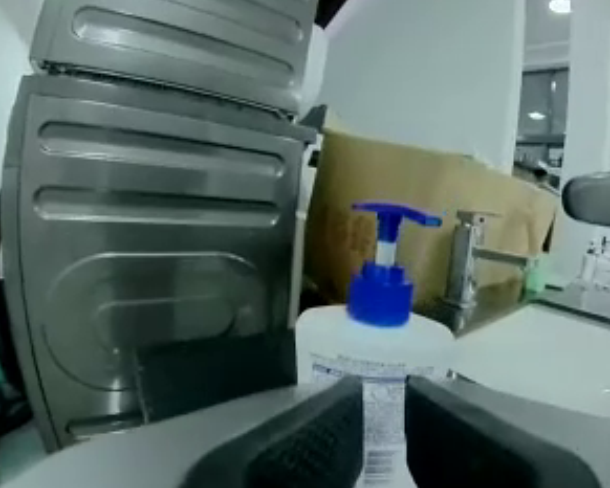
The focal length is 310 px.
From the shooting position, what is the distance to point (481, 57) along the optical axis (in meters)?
0.997

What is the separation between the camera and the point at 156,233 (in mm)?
527

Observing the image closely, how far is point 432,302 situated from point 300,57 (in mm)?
537

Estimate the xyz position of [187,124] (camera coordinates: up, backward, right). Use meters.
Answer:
(0.193, -0.510, -0.200)

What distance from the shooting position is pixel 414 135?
130.5 centimetres

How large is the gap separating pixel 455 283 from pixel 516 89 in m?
0.945

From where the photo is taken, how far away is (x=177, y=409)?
24.3 cm

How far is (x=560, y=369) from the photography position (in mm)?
320

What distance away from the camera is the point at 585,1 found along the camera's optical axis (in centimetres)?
109.0

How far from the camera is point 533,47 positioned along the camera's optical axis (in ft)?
12.511

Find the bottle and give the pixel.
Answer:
[378,346]

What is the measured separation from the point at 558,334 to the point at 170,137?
73.5 cm

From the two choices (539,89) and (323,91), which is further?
(539,89)

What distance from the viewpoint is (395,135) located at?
1.400m

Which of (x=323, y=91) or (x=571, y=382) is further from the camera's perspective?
(x=323, y=91)

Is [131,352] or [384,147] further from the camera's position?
[384,147]

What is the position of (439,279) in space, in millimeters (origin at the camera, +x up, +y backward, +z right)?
(-79, -619, 276)

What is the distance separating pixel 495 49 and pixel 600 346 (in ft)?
3.718
